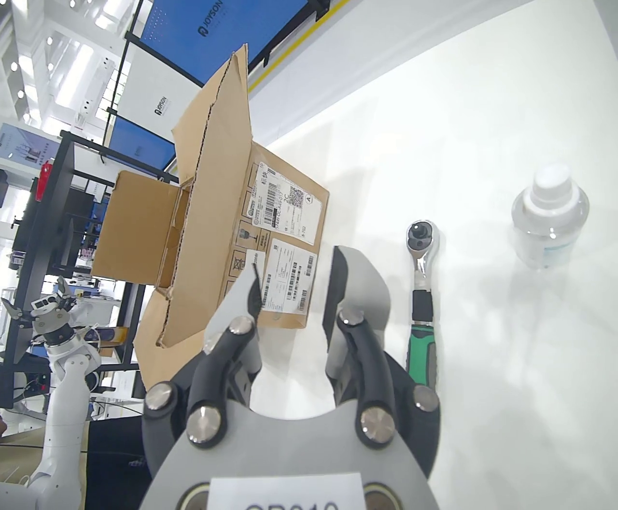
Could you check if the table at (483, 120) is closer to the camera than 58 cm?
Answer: Yes
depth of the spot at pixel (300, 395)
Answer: I'd estimate 36.1 cm.
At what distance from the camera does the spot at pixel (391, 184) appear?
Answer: It's about 32.2 cm away.
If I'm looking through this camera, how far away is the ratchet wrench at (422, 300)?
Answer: Its depth is about 25.1 cm.
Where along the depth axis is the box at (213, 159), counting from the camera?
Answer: Around 22.7 cm.
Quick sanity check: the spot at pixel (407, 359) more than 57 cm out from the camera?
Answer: No
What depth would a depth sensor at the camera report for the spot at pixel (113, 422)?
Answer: It's 68.8 cm away.
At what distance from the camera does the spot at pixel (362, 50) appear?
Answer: It's 139.4 cm away.
